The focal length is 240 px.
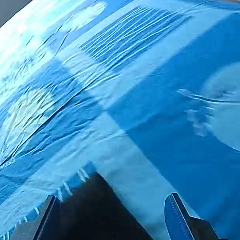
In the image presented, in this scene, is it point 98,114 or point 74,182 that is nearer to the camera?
point 74,182

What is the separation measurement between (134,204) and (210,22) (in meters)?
0.261

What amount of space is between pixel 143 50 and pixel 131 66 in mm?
32

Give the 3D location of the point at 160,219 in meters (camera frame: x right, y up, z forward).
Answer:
(0.030, -0.073, 0.166)

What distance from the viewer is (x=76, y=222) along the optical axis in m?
0.192

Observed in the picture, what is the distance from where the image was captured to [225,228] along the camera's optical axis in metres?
0.140

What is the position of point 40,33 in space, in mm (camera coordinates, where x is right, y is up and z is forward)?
(-233, 261, 662)

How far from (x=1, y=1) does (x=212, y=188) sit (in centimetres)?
310.8

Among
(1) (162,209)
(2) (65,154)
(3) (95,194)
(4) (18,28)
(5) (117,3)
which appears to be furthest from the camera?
(4) (18,28)

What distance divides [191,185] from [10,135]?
29.0 cm

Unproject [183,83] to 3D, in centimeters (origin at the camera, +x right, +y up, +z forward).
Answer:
(6.7, 3.9, 24.7)

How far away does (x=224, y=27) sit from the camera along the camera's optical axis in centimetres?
28.1

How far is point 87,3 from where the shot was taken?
2.107 feet

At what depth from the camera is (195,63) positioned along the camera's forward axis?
0.849 ft

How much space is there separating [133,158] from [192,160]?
0.055 meters

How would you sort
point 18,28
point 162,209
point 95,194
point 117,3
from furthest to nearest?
point 18,28
point 117,3
point 95,194
point 162,209

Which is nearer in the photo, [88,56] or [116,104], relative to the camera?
[116,104]

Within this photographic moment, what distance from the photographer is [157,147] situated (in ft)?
0.690

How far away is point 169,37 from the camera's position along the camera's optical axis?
0.317m

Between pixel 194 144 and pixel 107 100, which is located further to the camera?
pixel 107 100

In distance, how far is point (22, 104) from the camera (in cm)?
39.7

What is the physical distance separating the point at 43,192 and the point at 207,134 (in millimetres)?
174

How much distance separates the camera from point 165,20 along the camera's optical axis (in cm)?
35.7
